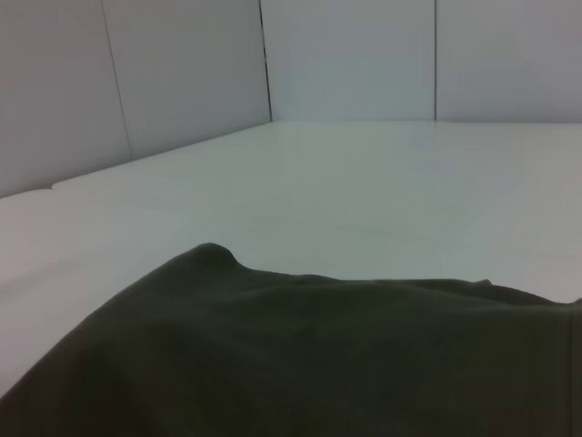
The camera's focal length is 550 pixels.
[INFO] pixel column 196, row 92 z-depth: 1108 mm.
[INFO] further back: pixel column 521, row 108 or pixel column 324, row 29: Pixel column 324, row 29.
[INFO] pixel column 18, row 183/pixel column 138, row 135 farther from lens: Pixel column 138, row 135.
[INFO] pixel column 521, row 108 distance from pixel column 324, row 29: 425 mm.
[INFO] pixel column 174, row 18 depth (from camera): 1040 mm.
